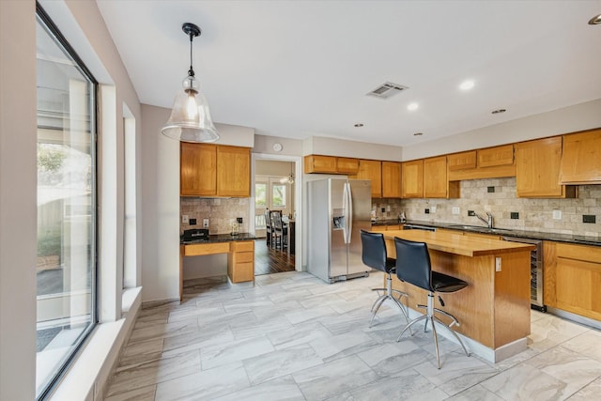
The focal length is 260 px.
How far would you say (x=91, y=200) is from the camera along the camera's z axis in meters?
1.98

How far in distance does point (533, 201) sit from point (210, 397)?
15.4 feet

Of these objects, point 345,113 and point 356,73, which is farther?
point 345,113

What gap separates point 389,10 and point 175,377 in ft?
9.87

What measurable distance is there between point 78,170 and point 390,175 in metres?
5.15

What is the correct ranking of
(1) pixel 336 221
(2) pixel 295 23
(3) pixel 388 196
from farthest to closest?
(3) pixel 388 196
(1) pixel 336 221
(2) pixel 295 23

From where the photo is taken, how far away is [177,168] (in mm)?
3475

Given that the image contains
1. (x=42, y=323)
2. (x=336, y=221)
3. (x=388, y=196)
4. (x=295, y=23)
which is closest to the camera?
(x=42, y=323)

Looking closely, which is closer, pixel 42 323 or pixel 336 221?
pixel 42 323

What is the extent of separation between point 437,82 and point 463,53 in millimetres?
521

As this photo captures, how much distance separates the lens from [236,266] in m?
3.91

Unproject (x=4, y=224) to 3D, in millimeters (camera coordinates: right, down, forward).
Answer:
(-930, 77, 809)

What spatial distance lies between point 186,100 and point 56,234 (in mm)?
1077

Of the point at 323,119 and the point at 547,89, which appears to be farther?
the point at 323,119

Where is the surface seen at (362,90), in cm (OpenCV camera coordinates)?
(67, -120, 281)

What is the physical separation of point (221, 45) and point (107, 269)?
200 cm

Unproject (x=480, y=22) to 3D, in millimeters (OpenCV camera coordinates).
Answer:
(1198, -1189, 1716)

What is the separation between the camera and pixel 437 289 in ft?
7.04

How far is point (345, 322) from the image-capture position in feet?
9.44

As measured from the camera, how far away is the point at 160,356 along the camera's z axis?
7.39 feet

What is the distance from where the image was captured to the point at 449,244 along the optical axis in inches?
92.2

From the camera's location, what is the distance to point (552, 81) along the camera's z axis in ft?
8.34

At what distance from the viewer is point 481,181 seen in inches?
177
